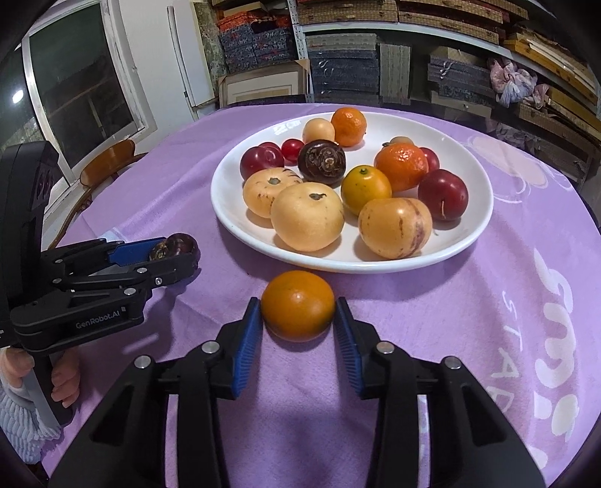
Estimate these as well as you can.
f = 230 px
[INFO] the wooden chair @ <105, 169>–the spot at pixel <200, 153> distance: 79.5 cm.
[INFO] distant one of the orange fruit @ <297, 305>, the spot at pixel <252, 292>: The spot at pixel <252, 292>.
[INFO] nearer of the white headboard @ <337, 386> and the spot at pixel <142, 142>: No white headboard visible.
